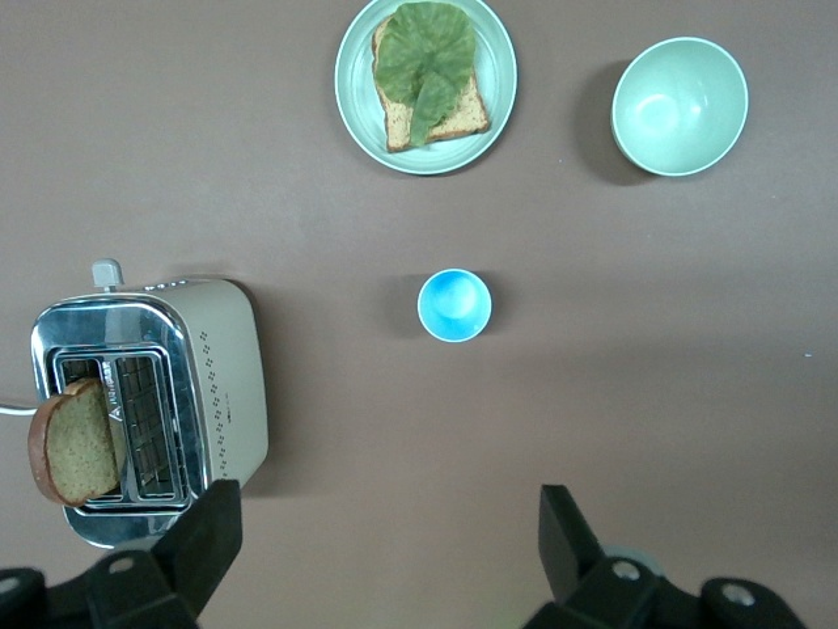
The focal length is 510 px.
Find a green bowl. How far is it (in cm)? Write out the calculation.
Pixel: (678, 110)
Edge pixels: (621, 77), (738, 136)
Size in pixels = √((738 - 621)² + (136 - 77)²) = 131 px
Physical size ≈ 13.5 cm
Distance from the camera = focal length × physical size / size in pixels = 510 × 13.5 / 131 = 52.6 cm
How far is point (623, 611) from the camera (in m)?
0.092
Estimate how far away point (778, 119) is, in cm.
56.1
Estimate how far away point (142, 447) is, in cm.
49.0
